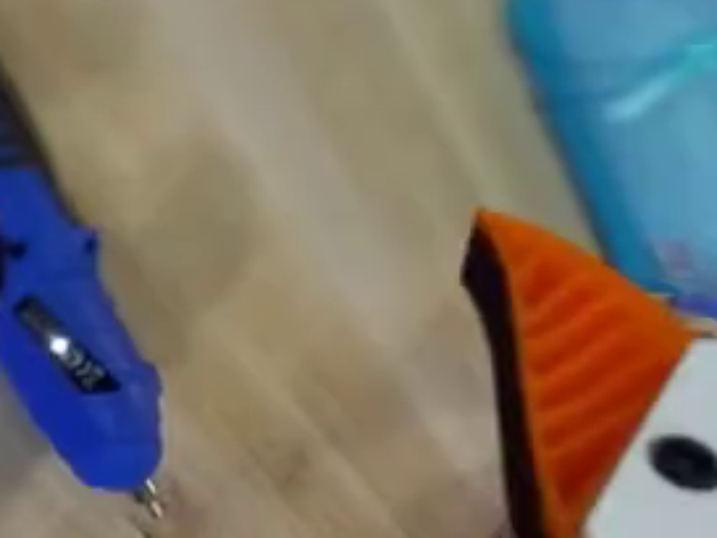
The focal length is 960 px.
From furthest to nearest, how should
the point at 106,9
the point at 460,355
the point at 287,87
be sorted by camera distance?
the point at 460,355, the point at 287,87, the point at 106,9

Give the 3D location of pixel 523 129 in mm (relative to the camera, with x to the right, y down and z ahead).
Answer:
(81, -70, 497)

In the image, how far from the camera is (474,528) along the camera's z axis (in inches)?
21.51

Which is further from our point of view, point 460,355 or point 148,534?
point 460,355

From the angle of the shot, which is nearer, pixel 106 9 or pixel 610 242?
pixel 106 9

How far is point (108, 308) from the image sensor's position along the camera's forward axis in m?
0.340

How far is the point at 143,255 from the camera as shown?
0.389 m

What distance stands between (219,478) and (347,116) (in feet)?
0.572

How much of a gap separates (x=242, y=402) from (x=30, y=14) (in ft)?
0.645

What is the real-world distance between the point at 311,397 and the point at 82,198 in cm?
15.4

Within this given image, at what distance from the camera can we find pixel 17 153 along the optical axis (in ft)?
0.988

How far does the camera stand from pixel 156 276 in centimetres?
39.5

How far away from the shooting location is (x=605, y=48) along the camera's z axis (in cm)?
45.0

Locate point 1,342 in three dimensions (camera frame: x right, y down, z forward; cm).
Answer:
(-12.6, 2.7, 32.8)

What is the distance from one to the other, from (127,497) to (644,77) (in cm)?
29.5

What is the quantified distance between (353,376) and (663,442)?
0.345m

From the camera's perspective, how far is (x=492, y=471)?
54.4 centimetres

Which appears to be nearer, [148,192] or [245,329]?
[148,192]

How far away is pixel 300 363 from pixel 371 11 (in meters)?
0.163

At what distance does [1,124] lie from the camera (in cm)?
29.7

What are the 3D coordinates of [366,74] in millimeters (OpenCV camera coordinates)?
(3, -87, 431)

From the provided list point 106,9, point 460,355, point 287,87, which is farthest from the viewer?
point 460,355

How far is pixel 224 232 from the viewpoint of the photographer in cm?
40.9
